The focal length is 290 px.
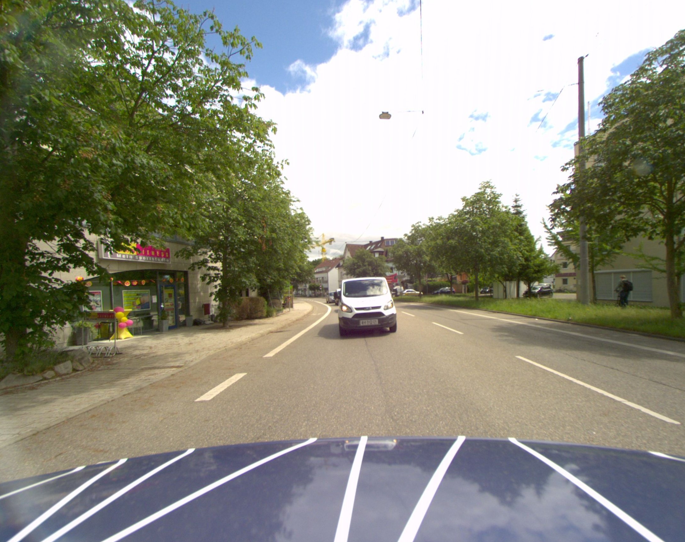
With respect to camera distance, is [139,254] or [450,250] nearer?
[139,254]

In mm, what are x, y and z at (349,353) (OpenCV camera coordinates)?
(217, 2167, 7415)

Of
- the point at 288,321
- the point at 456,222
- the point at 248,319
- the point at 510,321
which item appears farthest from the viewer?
the point at 456,222

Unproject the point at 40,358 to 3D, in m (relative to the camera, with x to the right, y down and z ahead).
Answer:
(-6.58, 1.95, 6.77)

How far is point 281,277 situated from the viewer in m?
22.4

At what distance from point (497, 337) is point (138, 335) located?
1415 centimetres

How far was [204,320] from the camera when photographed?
16.6m

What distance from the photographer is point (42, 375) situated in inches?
257

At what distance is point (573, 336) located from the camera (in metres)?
8.68

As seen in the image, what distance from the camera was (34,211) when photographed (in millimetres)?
4714

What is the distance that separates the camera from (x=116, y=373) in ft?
24.1

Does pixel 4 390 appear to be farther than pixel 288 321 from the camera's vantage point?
No

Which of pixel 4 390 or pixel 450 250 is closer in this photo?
pixel 4 390

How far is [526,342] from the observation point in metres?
7.82

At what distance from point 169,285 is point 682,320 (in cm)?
2039

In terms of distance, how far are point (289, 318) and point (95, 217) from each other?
15.0 metres

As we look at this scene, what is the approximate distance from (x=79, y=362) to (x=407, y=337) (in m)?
8.96

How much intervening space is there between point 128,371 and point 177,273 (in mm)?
8618

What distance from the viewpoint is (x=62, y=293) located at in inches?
304

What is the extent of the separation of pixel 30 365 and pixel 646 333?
15.5 m

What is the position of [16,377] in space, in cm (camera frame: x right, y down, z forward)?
(-656, 218, 626)

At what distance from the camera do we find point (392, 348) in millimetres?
7894

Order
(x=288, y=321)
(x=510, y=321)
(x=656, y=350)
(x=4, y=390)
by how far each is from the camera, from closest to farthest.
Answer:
(x=4, y=390) → (x=656, y=350) → (x=510, y=321) → (x=288, y=321)
